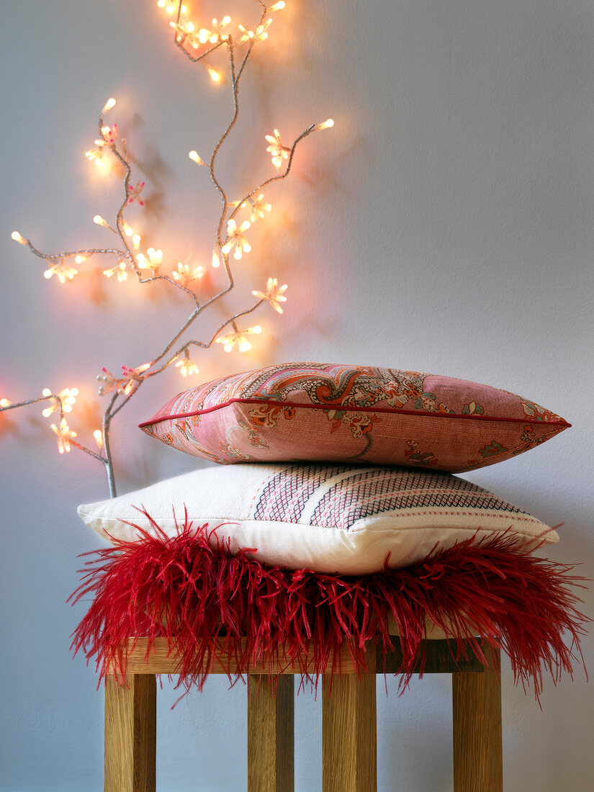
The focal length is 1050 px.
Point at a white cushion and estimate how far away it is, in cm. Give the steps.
Position in the image: (320, 515)
Opposite edges: (78, 507), (557, 538)
Apparent size = sqrt((557 - 78)^2 + (538 - 507)^2) = 480 px
Actual size: about 57.3 cm
Distance from the camera = focal length * actual size / apparent size = 1050 * 57.3 / 480 = 125.3 cm
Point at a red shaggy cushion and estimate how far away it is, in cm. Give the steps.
Position in the image: (325, 608)
Opposite edges: (75, 600), (586, 619)
Apparent size = sqrt((586 - 75)^2 + (619 - 600)^2) = 511 px
Actual size: about 60.4 cm
Distance from the camera = focal length * actual size / apparent size = 1050 * 60.4 / 511 = 124.1 cm
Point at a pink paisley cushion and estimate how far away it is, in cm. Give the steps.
Position in the image: (353, 420)
Opposite edges: (143, 423), (564, 423)
Apparent size = 564 - 143 = 421 px
Actual size: about 52.0 cm
Distance from the camera = focal length * actual size / apparent size = 1050 * 52.0 / 421 = 129.7 cm
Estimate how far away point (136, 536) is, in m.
1.395
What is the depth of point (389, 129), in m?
1.849
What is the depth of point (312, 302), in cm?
184.9
